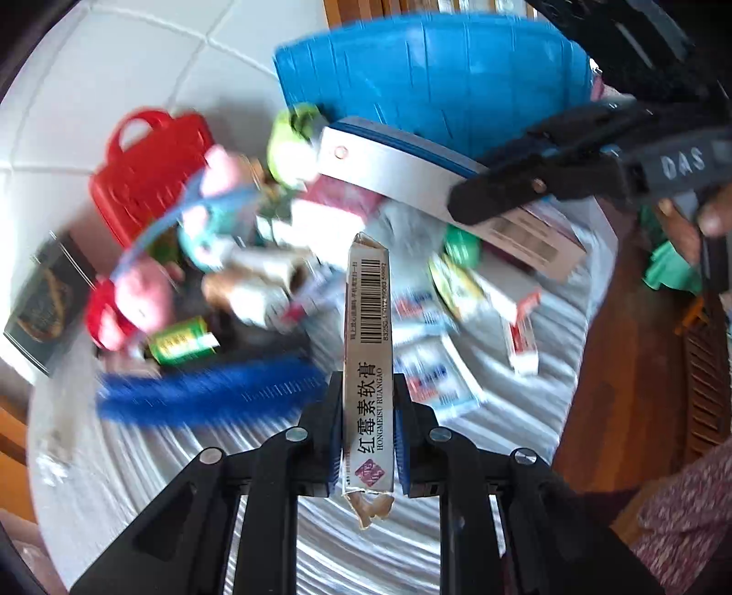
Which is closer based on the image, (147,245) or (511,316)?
(511,316)

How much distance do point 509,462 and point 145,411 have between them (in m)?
0.361

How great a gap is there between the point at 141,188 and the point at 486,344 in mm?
643

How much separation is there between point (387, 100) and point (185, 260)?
39.8 centimetres

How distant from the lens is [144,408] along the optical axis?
24.3cm

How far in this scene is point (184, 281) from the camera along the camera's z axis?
385 mm

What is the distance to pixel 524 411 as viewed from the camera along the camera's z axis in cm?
21.7

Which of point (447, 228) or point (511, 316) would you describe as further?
point (447, 228)

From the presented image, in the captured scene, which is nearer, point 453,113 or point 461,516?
point 461,516

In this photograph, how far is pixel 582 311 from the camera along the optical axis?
269 mm

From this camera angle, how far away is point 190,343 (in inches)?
10.59

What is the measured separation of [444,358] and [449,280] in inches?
3.16

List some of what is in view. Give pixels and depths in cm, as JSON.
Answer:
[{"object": "blue brush", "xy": [206, 394], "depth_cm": 24.7}, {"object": "blue basket", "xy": [435, 73], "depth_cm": 25.7}, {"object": "narrow ointment box", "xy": [366, 330], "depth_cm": 11.8}]

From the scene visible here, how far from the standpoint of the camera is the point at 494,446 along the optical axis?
8.02 inches

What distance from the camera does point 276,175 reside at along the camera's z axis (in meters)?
0.385

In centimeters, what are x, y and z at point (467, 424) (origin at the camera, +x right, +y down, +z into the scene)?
(9.0, 9.9, 22.0)

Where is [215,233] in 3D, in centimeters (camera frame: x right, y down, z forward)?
(-21.2, -10.9, 34.9)

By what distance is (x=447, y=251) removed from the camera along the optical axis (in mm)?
273
